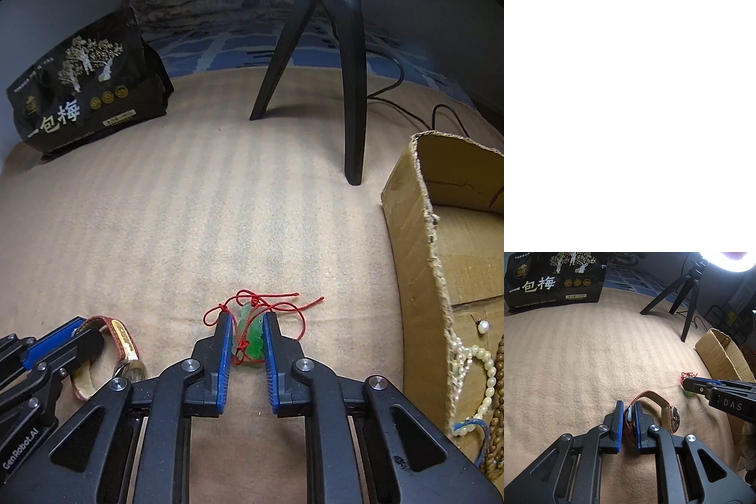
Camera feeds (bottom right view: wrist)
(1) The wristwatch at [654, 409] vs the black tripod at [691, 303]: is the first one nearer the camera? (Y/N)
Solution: Y.
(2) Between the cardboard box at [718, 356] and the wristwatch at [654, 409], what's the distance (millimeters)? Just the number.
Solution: 168
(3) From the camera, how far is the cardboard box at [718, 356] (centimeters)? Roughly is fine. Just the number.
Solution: 18
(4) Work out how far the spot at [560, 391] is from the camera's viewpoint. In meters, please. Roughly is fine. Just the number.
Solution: 0.12
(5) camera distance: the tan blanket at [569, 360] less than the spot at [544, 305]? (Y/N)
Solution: Y.
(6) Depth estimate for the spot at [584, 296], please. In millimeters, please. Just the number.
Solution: 204
